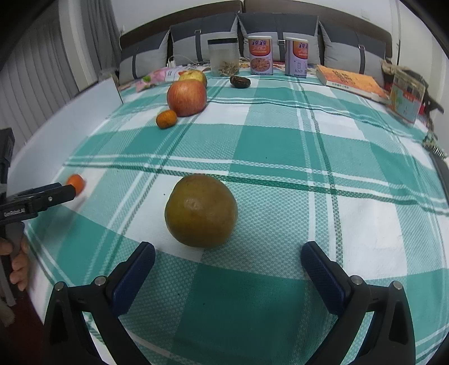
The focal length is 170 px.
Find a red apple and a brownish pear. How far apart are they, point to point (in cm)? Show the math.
Red apple: at (187, 97), depth: about 22.4 cm
Brownish pear: at (201, 210), depth: about 9.3 cm
Gap in the image plane: about 15.8 cm
Depth gap = 22.4 - 9.3 = 13.1 cm
Straight-line distance = sqrt(gap in the image plane^2 + depth gap^2) = sqrt(15.8^2 + 13.1^2) = 20.5 cm
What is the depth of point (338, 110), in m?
0.235
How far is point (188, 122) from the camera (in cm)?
24.0
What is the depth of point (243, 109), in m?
0.247
